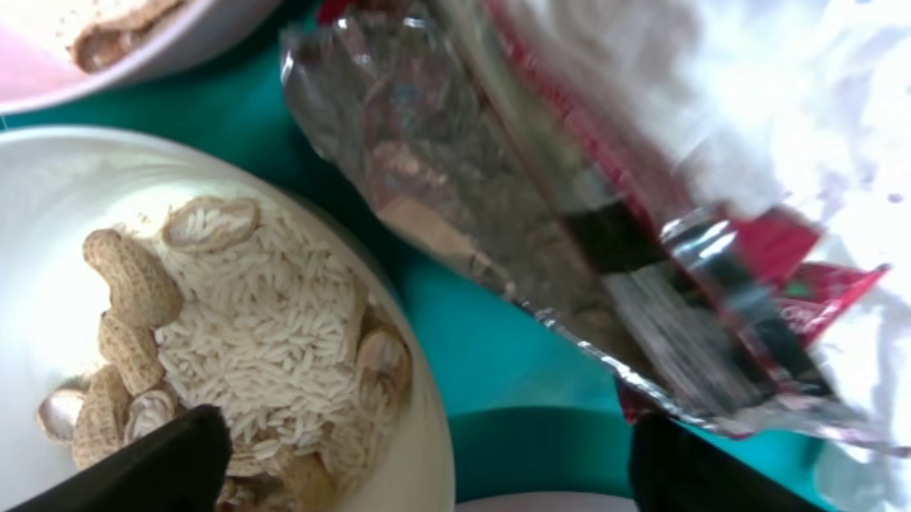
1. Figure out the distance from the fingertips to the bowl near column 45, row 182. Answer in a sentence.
The gap from the gripper tips to the bowl near column 45, row 182 is around 8.6 cm.
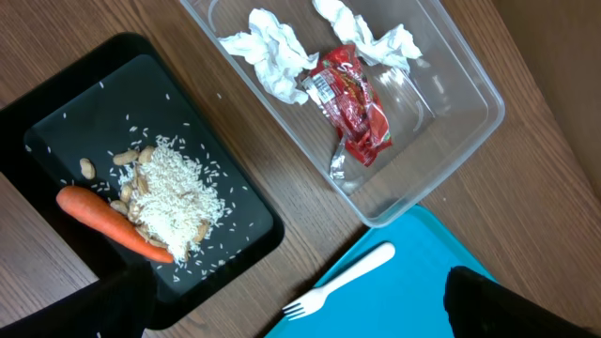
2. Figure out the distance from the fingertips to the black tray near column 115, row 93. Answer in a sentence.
The gap from the gripper tips to the black tray near column 115, row 93 is around 33.2 cm.
